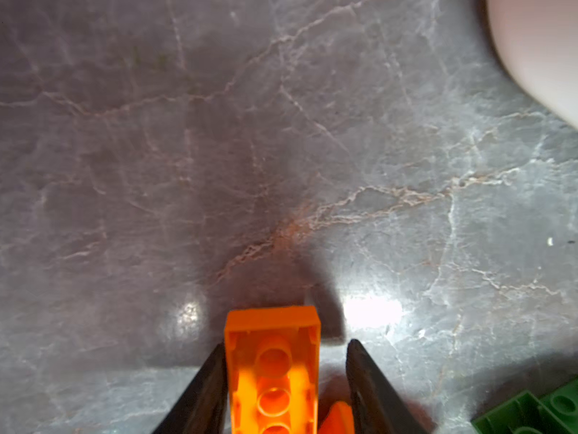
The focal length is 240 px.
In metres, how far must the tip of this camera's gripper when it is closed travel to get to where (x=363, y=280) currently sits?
0.040

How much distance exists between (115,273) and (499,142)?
145 millimetres

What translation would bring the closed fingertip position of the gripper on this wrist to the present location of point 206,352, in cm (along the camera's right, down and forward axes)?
(-3.2, 0.0, 0.2)

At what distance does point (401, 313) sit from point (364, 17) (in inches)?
4.00

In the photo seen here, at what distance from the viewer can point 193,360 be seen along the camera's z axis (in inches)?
3.82

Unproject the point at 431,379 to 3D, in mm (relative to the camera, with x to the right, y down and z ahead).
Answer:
(66, 70, 113)

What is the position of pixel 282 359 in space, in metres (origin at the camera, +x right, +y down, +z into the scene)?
(-0.002, 0.045, 0.082)

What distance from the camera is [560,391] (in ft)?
0.394

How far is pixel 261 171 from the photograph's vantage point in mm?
83

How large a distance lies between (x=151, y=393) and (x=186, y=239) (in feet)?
0.208

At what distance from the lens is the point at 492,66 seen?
0.082 meters

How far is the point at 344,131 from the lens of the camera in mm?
82

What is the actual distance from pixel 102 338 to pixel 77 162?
0.197 feet

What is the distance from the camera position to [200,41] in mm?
72

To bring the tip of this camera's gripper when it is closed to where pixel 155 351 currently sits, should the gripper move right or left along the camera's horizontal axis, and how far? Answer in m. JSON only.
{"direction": "left", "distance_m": 0.051}

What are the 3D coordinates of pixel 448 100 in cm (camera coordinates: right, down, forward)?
(5.5, -3.7, 8.3)

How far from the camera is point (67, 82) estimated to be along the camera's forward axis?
0.232ft

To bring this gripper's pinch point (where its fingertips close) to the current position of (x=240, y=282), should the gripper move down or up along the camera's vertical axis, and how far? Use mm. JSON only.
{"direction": "up", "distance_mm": 27}

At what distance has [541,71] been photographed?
2.67 inches

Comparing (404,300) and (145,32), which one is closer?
(145,32)

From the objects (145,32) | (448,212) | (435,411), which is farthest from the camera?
(435,411)

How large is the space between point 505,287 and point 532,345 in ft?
0.120

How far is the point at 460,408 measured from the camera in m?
0.119

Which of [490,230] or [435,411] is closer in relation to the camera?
[490,230]

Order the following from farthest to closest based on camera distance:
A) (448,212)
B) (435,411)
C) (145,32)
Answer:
1. (435,411)
2. (448,212)
3. (145,32)

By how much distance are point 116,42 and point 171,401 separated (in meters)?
0.121

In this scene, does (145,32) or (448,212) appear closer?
(145,32)
